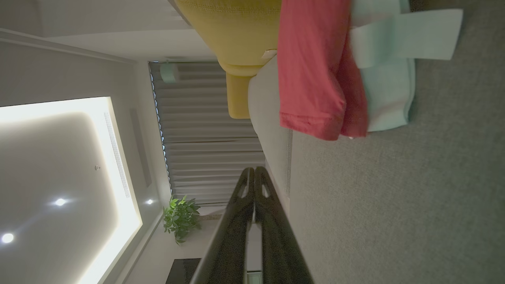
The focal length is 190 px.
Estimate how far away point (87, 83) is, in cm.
240.7
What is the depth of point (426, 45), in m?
0.11
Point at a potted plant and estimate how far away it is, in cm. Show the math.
Location: (181, 221)
Edges: (163, 221), (198, 219)
Size in pixels = sqrt((198 - 163)**2 + (221 - 219)**2) = 35 px
Real size ~ 63.0 cm
Distance from the camera = focal length * real size / size in pixels = 190 * 63.0 / 35 = 342.0 cm
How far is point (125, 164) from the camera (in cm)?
315.2
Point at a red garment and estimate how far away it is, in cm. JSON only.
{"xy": [321, 91], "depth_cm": 16.1}
